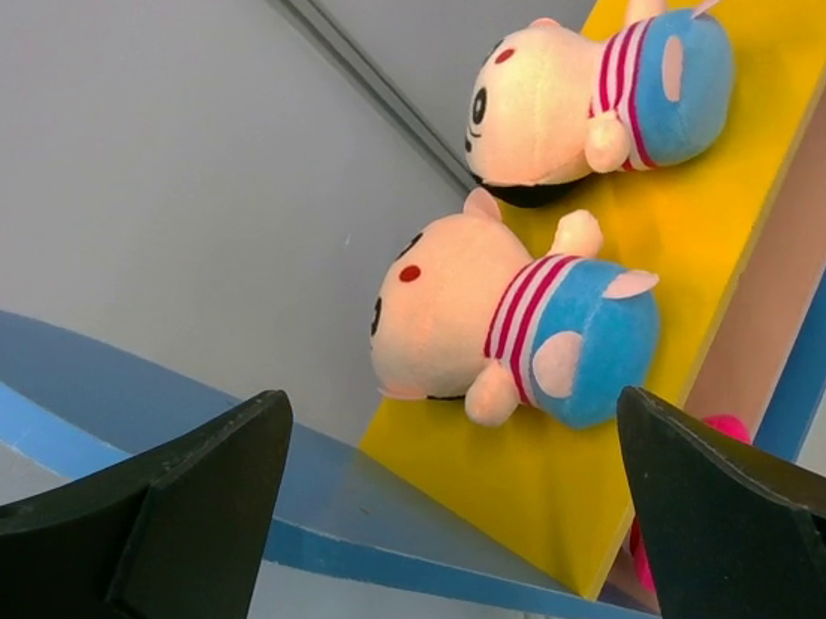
Prompt: Facing the same way as the lens, would the yellow board at x=540, y=485 be off to your right or left?
A. left
B. right
Response: B.

Prompt: If you stood where the camera is, facing the same way, which way, right or left, would you turn your head to look straight at the yellow board at x=540, y=485?
A. right
B. left
Response: A.

